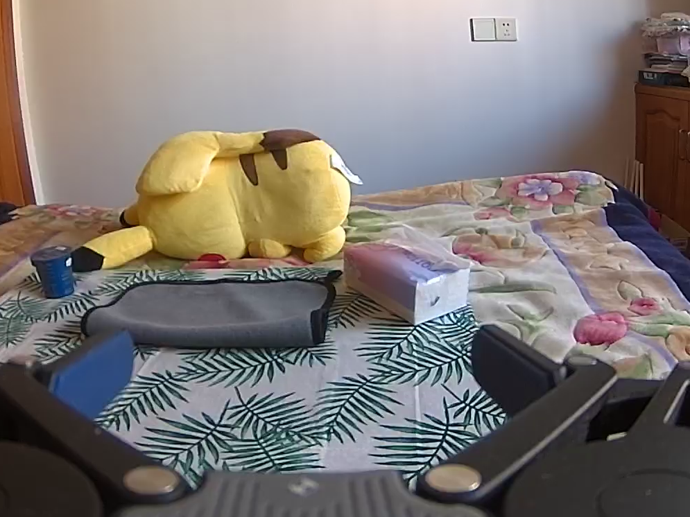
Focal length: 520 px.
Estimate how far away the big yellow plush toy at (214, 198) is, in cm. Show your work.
Physical span ≈ 21.8 cm
Endpoints: (212, 131), (217, 254)
Span in pixels = √((217 - 212)² + (254 - 131)²) = 123 px
Distance from the camera = focal length × physical span / span in pixels = 520 × 21.8 / 123 = 92.2 cm
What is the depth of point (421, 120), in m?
1.816
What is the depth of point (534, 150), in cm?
178.0
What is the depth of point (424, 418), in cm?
41.1
